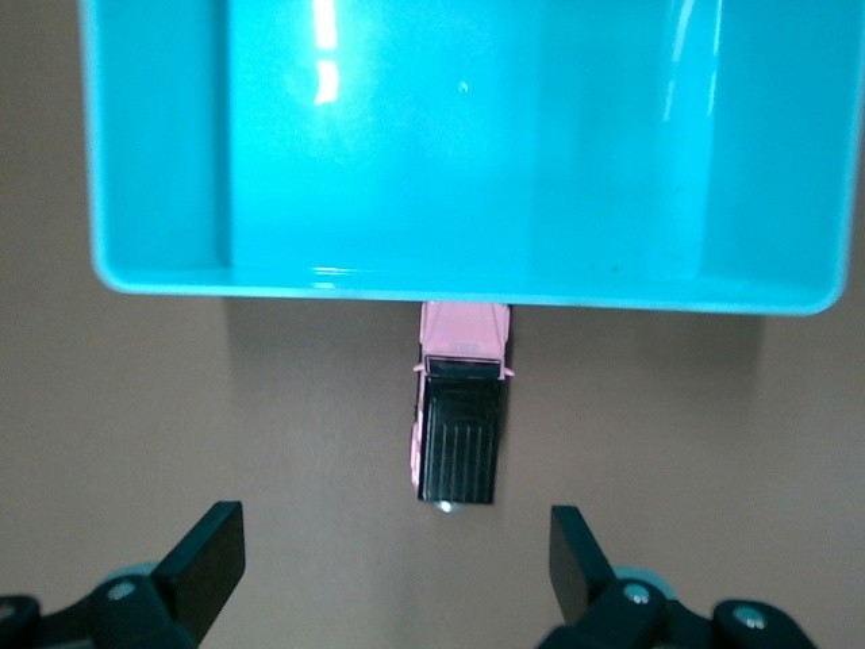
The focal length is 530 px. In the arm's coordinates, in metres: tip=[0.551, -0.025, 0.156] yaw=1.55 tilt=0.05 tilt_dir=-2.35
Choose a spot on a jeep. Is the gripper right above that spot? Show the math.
Jeep: pixel (460, 425)
Spot straight below the gripper: (423, 407)
Error right in the image ≈ 0.021 m
Error up in the image ≈ -0.011 m
Image right, in the arm's axes = (cos(yaw), sin(yaw)) = (cos(1.55), sin(1.55)) = (0.021, 1.000)
Image up, in the arm's axes = (-sin(yaw), cos(yaw)) = (-1.000, 0.021)
Move = error right × image right + error up × image up = 0.021 × (0.021, 1.000) + (-0.011) × (-1.000, 0.021) = (0.011, 0.021) m
Target = tip + move = (0.551, -0.025) + (0.011, 0.021) = (0.562, -0.004) m
Length of the move = √(0.011² + 0.021²) = 0.024 m
Lined up (within 0.02 m)? 0.024 ≥ 0.02, so no
